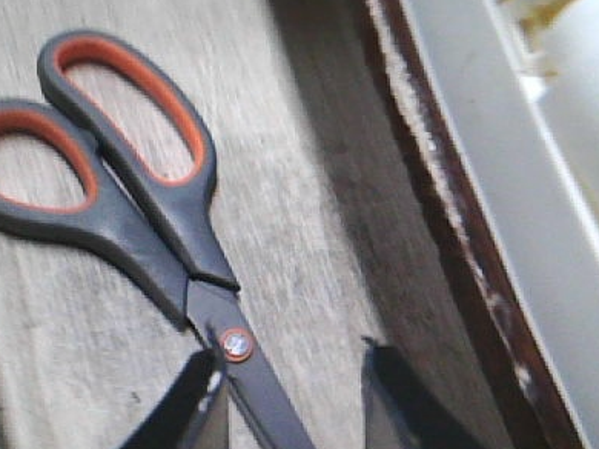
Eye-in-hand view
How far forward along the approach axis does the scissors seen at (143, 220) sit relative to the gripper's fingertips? 123 mm
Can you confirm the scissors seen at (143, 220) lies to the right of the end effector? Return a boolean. false
